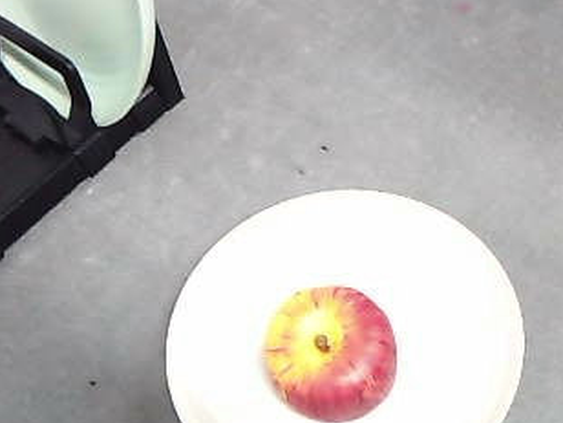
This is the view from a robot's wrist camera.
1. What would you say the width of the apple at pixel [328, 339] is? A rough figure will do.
Close to 7 cm.
